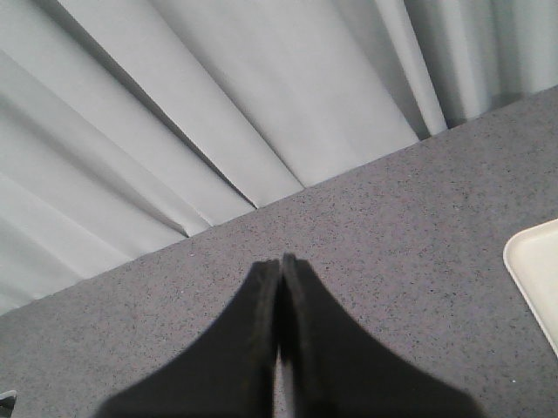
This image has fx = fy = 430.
How much distance lies between the spot at pixel (110,346) and the spot at pixel (107,381), point to point? Measure in cm. Roughly is fine. Digits only. Answer: 6
Camera distance of the spot at pixel (251,230)? Measure in cm. Roughly is fine. Digits only. Answer: 69
Say which is nearer to the lens: the spot at pixel (270,72) or the spot at pixel (110,346). Answer: spot at pixel (270,72)
Is the spot at pixel (364,332) more than 3.6 centimetres from where the picture was taken? Answer: Yep
Can you tell if the spot at pixel (504,70) is more than 79 centimetres away from the camera? Answer: Nope
Give the depth of the spot at pixel (479,179) relative to the camera. Measure in cm. Roughly is fine. Digits only. Answer: 56
